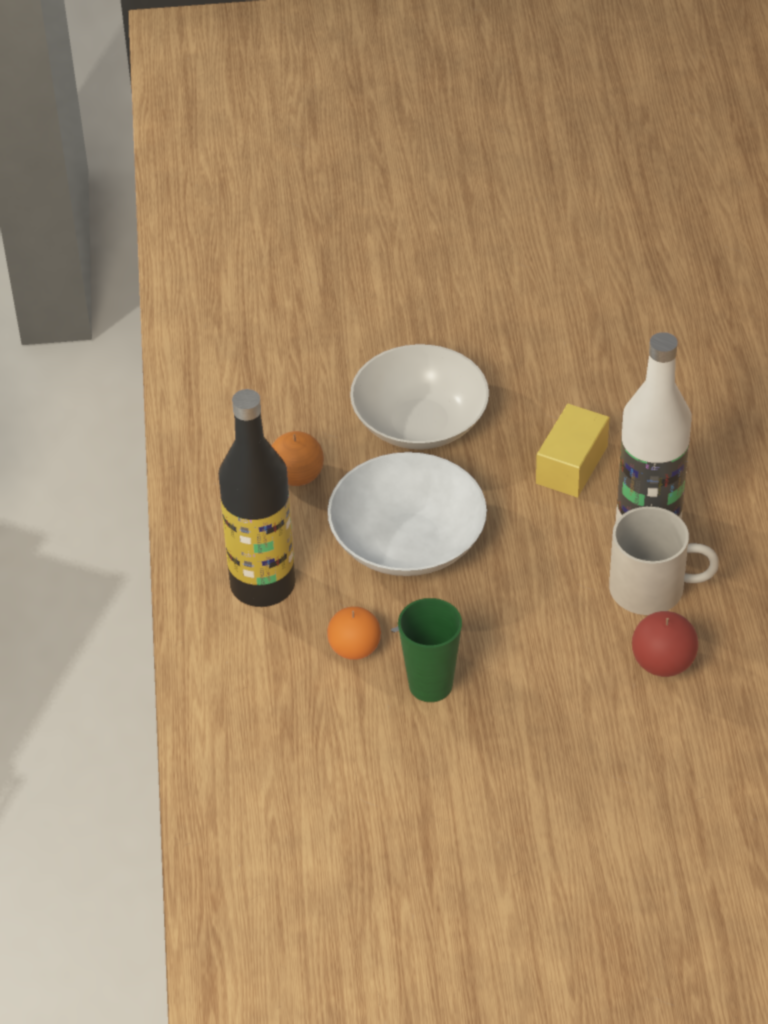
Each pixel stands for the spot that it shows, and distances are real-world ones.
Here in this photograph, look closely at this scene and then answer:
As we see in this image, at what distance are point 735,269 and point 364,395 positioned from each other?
0.536 meters

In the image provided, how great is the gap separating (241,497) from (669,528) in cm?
49.4

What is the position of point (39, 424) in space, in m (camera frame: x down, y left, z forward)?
(-0.146, 0.574, 4.181)

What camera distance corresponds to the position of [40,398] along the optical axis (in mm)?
4221

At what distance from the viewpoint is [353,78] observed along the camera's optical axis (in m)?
3.507

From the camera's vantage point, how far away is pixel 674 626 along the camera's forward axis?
9.024ft

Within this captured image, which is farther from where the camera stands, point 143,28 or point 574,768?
point 143,28

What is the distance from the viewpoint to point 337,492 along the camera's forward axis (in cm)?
292.1

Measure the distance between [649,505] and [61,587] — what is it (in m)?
1.361

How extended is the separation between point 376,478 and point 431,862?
0.525 meters

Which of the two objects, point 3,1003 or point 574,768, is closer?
point 574,768

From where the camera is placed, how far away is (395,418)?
3059mm

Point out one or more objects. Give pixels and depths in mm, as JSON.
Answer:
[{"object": "block", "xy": [572, 450], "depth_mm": 2949}, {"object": "bowl", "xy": [407, 513], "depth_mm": 2955}]

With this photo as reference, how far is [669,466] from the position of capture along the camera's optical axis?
2.809 metres

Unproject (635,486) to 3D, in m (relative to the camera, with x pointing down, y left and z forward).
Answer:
(-0.029, -0.285, 2.841)

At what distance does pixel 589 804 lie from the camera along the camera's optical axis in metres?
2.676

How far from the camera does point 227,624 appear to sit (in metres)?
2.853

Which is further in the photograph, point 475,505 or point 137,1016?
point 137,1016
